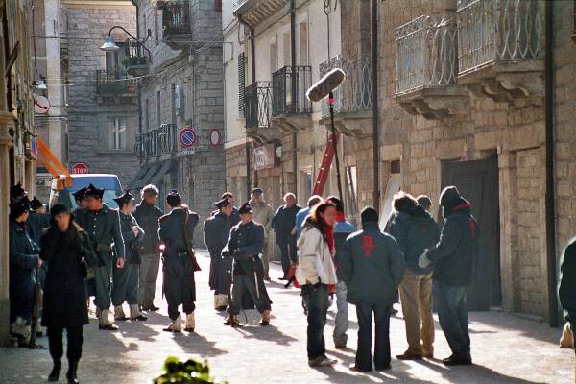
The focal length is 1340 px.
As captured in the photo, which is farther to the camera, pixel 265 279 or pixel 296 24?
pixel 296 24

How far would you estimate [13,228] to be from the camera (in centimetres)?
1457

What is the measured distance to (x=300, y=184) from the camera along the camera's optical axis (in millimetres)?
31984

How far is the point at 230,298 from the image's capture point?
17.2 m

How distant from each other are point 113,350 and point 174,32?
32.0 metres

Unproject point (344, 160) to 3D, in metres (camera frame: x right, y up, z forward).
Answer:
(1.15, 0.64, 27.39)

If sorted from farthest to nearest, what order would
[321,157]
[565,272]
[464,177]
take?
[321,157], [464,177], [565,272]

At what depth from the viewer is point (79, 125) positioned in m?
61.9

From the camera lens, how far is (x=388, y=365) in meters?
12.5

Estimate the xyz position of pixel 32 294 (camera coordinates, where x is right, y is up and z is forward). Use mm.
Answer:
(-2814, -1125, 14703)

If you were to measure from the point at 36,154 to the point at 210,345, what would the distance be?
16172mm

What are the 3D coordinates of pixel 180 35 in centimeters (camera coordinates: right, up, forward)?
(-370, 538, 4578)

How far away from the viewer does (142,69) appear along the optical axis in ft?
183

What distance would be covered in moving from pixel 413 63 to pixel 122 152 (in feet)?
140

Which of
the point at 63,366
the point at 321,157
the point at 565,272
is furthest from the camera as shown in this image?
the point at 321,157

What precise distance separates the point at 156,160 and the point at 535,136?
121 ft

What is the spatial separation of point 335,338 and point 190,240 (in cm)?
337

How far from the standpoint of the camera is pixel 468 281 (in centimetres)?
1286

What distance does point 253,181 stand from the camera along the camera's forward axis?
3844cm

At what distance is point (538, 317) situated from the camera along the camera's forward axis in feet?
56.5

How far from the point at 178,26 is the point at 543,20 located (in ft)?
99.9

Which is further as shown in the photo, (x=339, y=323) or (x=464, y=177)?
(x=464, y=177)
